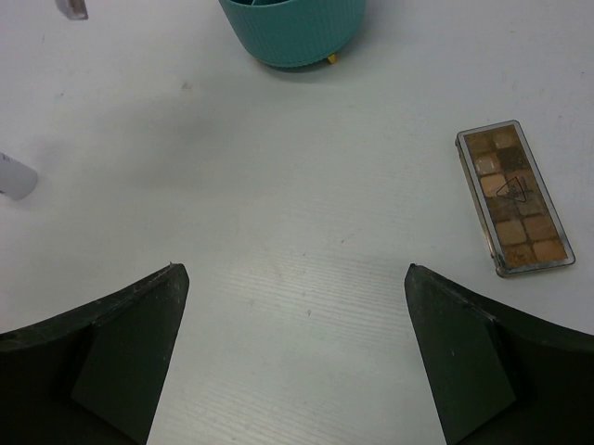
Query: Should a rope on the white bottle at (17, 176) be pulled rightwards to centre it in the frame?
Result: yes
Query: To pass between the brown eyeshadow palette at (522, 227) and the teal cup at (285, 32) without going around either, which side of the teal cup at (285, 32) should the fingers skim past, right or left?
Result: right
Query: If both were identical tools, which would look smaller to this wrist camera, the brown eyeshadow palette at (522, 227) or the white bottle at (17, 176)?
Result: the white bottle
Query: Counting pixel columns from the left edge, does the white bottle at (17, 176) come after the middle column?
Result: no
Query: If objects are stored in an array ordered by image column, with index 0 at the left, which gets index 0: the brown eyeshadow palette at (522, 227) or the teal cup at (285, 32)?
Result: the teal cup
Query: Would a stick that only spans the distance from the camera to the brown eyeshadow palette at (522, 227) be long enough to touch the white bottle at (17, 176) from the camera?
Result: no
